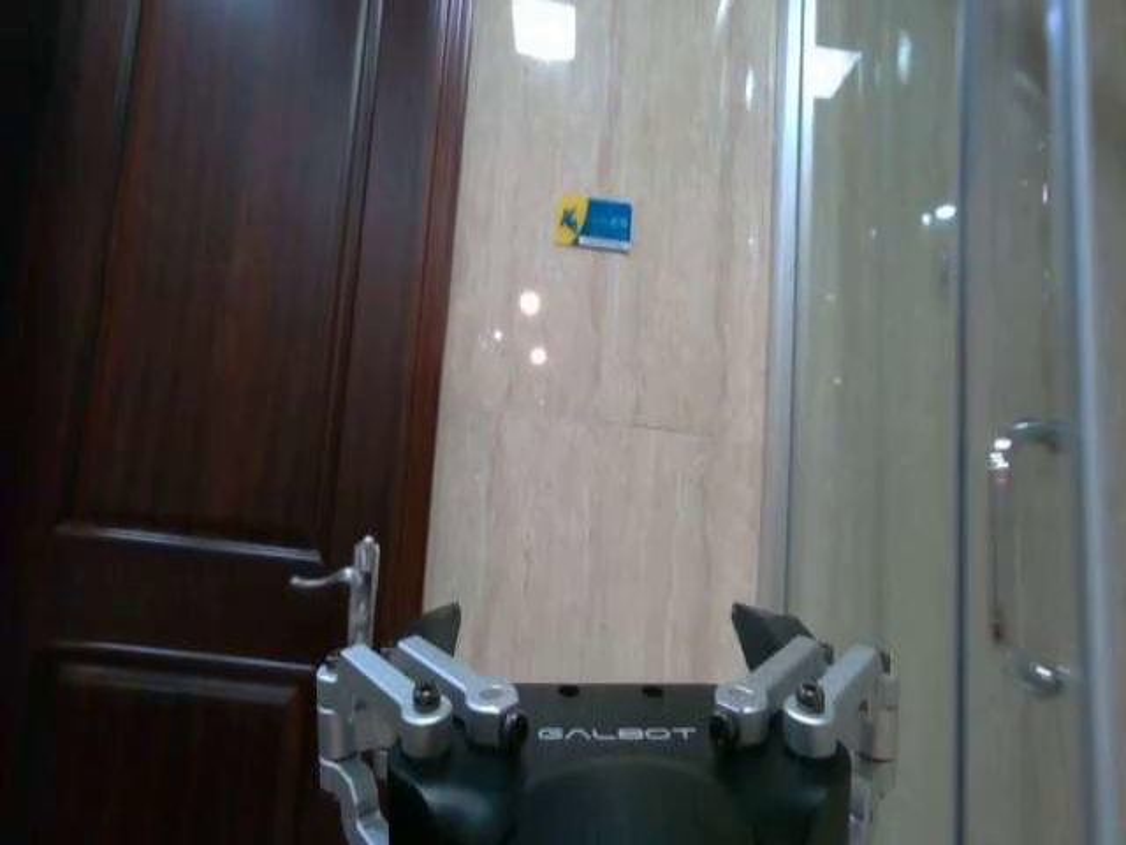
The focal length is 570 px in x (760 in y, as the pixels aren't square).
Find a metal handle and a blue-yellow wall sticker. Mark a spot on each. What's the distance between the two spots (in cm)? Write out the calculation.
Metal handle: pixel (1045, 678), depth ≈ 40.9 cm
Blue-yellow wall sticker: pixel (595, 224), depth ≈ 90.4 cm
Difference across the image ≈ 48.5 cm
Depth difference = 90.4 - 40.9 = 49.5 cm
Distance = √(difference across the image² + depth difference²) = √(48.5² + 49.5²) = 69.3 cm
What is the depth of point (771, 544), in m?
0.83
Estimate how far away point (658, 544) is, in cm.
85.2
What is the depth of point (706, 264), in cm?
90.3
